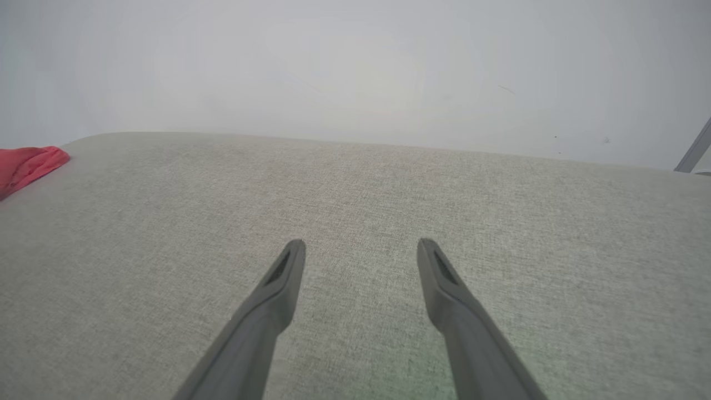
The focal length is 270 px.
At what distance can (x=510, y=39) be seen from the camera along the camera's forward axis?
1.083ft

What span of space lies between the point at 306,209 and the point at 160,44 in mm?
499

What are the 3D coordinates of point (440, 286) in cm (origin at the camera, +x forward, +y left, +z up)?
(8.2, -2.6, -2.6)

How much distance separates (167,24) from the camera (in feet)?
1.49

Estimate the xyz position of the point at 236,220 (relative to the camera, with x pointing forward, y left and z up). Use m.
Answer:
(0.215, 0.091, -0.016)

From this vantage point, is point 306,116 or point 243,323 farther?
point 306,116

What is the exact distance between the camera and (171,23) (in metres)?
0.45

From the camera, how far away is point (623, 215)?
0.19 m

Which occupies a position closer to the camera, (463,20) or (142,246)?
(142,246)

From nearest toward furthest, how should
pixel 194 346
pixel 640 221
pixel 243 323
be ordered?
pixel 243 323 < pixel 194 346 < pixel 640 221

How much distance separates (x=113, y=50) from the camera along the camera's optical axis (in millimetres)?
523

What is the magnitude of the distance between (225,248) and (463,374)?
17.4 cm

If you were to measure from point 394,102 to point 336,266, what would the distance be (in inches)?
12.80

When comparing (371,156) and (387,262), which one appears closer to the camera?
(387,262)

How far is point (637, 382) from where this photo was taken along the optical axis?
0.11 meters

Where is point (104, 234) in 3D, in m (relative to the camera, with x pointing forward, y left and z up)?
(0.218, 0.203, -0.028)

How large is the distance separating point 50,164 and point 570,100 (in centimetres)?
68.4

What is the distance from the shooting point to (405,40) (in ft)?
1.20

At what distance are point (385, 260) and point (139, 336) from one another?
0.486 feet

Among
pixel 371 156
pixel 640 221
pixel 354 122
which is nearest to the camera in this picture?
pixel 640 221

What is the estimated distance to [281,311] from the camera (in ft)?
0.28

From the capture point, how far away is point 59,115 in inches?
28.32

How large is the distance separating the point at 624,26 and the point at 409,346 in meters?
0.41
